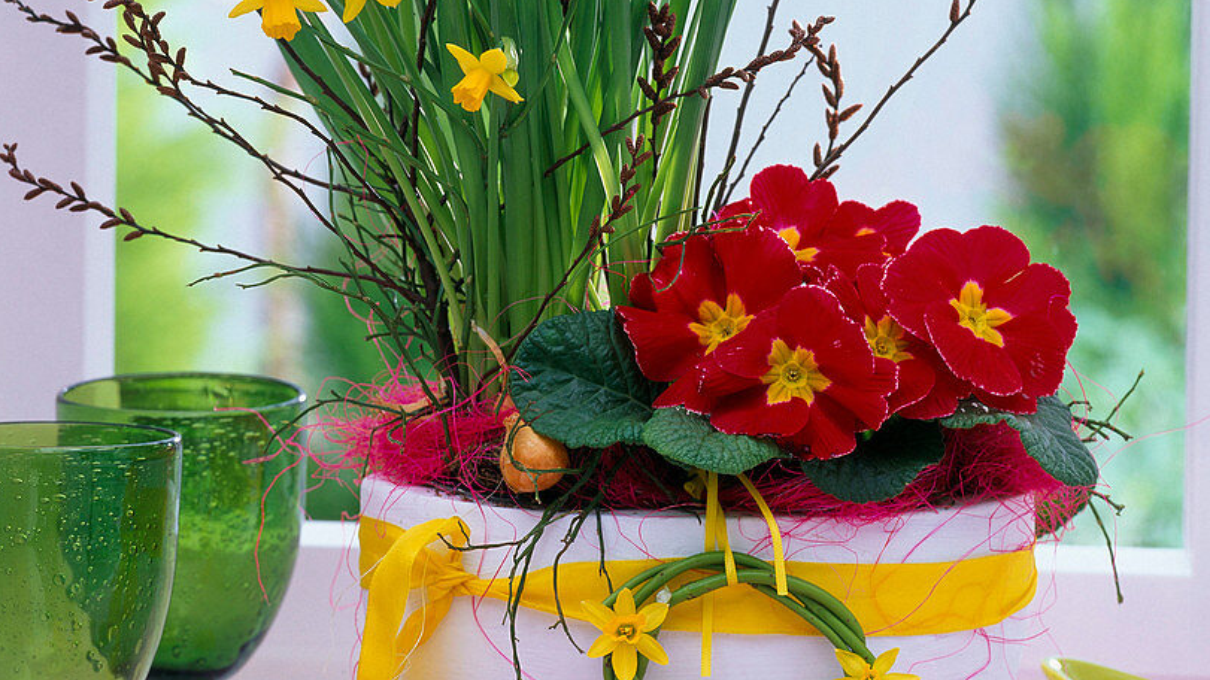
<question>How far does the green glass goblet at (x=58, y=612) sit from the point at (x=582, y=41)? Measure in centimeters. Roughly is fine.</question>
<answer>About 24 cm apart.</answer>
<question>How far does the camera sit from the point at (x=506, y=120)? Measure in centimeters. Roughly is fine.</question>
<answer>Around 74 cm.</answer>
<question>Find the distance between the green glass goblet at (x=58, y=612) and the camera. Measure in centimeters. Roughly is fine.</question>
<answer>Depth: 73 cm.</answer>
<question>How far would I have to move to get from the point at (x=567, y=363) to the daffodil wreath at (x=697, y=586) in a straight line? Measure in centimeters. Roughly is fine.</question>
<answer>Estimated: 8 cm.</answer>
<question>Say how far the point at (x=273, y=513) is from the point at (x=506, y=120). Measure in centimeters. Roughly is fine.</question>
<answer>18 cm</answer>
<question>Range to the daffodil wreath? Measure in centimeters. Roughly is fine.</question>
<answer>The daffodil wreath sits about 69 cm away.</answer>
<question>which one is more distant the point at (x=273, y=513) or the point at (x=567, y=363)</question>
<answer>The point at (x=273, y=513) lies farther out.</answer>
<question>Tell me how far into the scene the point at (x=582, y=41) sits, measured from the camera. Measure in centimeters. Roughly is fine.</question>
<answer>Around 75 cm.</answer>
